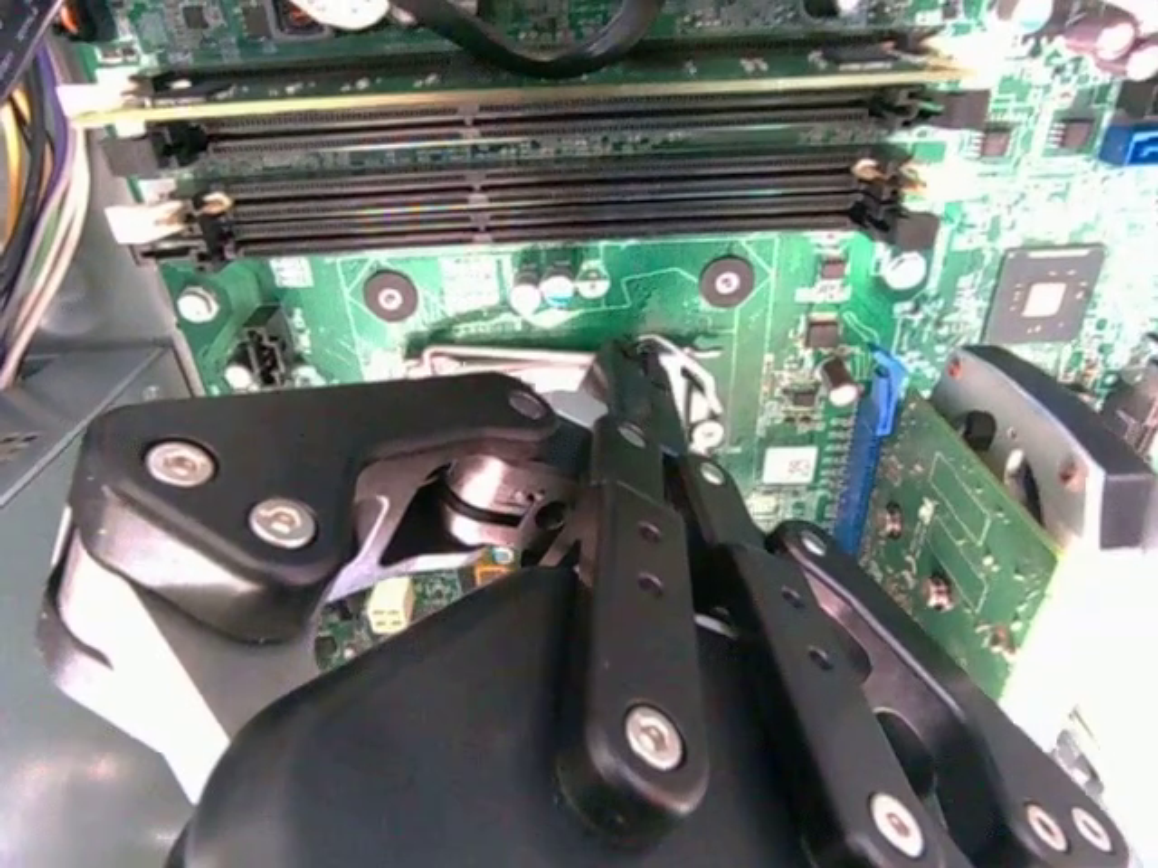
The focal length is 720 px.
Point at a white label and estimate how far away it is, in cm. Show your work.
Position in the image: (789, 465)
Endpoints: (764, 466), (815, 466)
Size in the image = 815 − 764 = 51 px
True size ≈ 1.3 cm
Depth = focal length × true size / size in the image = 720 × 1.3 / 51 = 18.4 cm
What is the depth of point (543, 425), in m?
0.11
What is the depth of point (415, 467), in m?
0.10
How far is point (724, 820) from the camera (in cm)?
6.7
